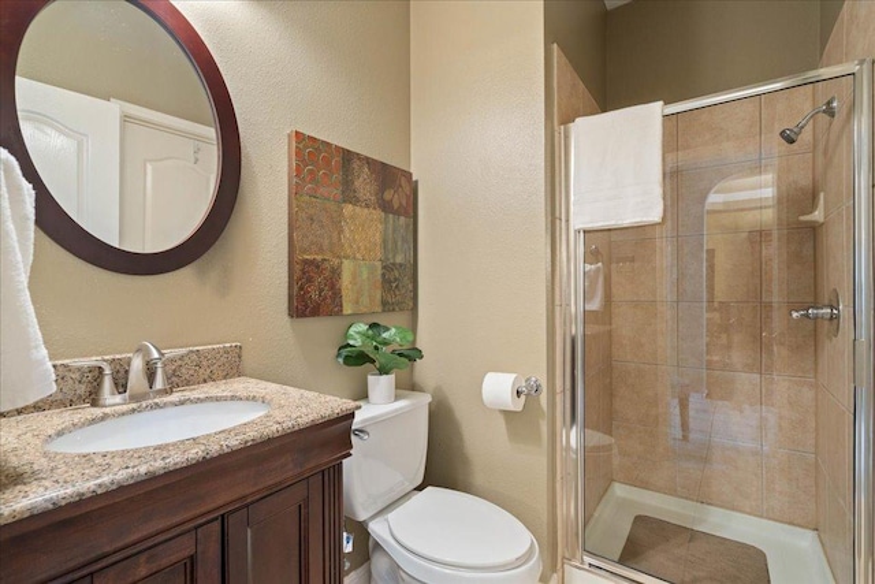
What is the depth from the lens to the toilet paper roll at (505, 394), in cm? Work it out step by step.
Edge pixels: (481, 397), (525, 397)
Real size across the view: about 16.5 cm
Size in the image = 525 - 481 = 44 px
Focal length: about 430 px
Depth = focal length * real size / size in the image = 430 * 16.5 / 44 = 161.2 cm
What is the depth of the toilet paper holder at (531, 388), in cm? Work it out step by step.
Edge pixels: (516, 389), (542, 388)
Real size across the view: about 10.1 cm
Size in the image = sqrt((542 - 516)^2 + (389 - 388)^2) = 26 px
Depth = focal length * real size / size in the image = 430 * 10.1 / 26 = 167.0 cm
